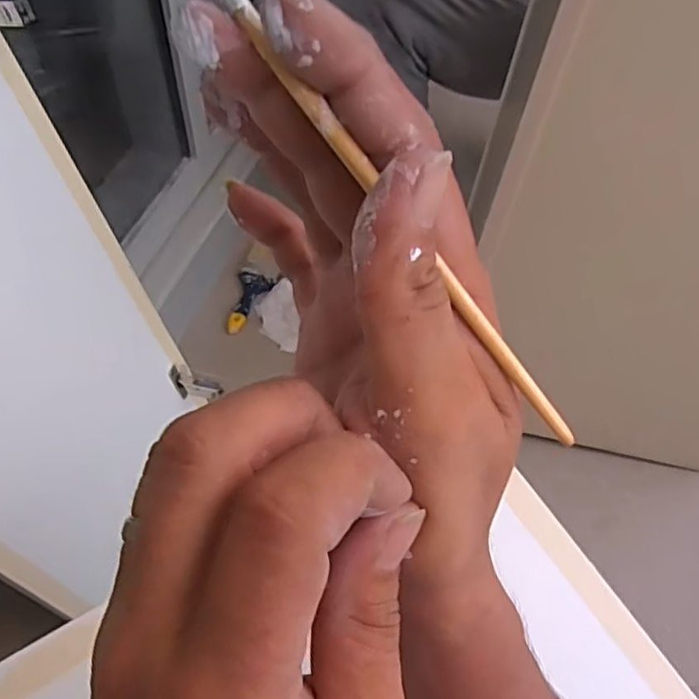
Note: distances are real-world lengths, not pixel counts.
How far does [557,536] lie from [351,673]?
1.168 ft

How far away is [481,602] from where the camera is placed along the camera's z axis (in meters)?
0.191

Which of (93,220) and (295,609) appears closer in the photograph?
(295,609)

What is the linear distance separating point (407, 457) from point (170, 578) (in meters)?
0.060

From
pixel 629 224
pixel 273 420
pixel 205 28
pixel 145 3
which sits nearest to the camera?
pixel 273 420

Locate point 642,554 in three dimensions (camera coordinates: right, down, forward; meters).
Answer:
(0.436, 0.305, 0.906)

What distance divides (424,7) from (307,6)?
938 millimetres

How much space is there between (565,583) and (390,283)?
37.5 cm

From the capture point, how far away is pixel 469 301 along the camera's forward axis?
0.169m

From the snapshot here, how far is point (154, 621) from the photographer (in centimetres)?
12.5

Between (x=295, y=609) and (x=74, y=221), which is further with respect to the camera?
(x=74, y=221)

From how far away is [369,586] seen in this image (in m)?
0.147

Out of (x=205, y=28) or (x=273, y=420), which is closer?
(x=273, y=420)

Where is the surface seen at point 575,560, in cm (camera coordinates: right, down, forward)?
(16.7, 15.5, 45.0)

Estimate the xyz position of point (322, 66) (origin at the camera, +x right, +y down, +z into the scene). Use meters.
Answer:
(-0.006, -0.064, 0.160)

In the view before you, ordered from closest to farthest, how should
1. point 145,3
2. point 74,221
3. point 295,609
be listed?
point 295,609, point 74,221, point 145,3

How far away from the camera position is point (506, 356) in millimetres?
169

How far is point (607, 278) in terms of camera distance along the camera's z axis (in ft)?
2.871

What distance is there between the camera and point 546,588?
1.465 ft

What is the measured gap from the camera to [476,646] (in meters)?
0.197

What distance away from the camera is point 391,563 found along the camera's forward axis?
0.149 m

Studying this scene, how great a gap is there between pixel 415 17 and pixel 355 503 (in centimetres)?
100.1
